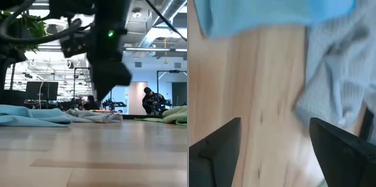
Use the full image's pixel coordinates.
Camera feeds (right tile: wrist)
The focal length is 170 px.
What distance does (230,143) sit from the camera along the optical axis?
7.6cm

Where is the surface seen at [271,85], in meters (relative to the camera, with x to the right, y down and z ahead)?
(-0.013, -0.008, 0.191)

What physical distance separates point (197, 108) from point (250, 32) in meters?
0.085

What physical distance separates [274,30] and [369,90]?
0.829 feet

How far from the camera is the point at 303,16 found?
7.12 inches

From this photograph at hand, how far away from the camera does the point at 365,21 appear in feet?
0.898

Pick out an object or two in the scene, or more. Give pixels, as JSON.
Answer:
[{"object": "blue towel", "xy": [269, 12]}]

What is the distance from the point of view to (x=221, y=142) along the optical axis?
6.7 cm

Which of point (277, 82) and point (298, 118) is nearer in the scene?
point (277, 82)

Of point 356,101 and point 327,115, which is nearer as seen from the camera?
point 327,115

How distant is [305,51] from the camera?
21.7 centimetres

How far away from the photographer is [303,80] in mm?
228

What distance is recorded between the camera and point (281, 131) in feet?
0.727

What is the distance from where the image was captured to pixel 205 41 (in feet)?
0.426

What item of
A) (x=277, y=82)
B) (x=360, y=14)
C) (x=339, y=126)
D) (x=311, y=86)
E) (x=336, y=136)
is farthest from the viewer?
(x=339, y=126)

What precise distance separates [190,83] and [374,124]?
0.399m

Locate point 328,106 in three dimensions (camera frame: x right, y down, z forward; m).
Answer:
(0.065, 0.019, 0.257)

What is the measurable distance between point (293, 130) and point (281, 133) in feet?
0.077
